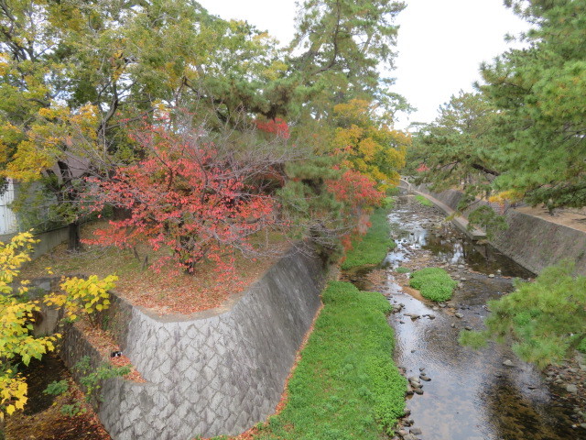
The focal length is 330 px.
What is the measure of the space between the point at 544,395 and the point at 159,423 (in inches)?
413

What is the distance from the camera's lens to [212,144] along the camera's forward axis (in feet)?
36.4

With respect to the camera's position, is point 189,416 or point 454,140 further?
point 454,140

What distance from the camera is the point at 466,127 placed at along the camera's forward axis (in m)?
34.5

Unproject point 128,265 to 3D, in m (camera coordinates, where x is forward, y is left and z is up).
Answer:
(12.10, 6.04, -1.67)

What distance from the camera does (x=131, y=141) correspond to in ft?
43.3

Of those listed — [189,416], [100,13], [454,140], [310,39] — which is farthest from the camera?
[310,39]

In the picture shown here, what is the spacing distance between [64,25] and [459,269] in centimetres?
2266

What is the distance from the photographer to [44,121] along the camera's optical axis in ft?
33.9

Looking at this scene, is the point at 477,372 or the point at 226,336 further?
the point at 477,372

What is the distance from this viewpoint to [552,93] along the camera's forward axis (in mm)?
5977

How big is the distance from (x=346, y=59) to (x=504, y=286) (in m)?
15.5

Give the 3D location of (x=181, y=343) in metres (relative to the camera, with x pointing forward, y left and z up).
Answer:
(7.67, 2.59, -2.87)

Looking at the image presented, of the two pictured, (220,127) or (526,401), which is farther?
(220,127)

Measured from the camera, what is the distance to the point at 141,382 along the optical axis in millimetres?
7426

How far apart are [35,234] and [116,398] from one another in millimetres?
9131

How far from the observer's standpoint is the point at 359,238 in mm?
21922

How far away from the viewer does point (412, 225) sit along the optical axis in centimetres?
3494

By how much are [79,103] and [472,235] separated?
1089 inches

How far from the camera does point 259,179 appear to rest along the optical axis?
1339cm

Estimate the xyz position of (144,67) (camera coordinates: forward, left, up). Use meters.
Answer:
(10.77, 4.86, 4.98)

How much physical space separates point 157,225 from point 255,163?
3.59 m

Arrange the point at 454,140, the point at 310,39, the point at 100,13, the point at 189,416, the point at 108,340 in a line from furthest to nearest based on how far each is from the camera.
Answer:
the point at 310,39 > the point at 454,140 > the point at 100,13 > the point at 108,340 > the point at 189,416
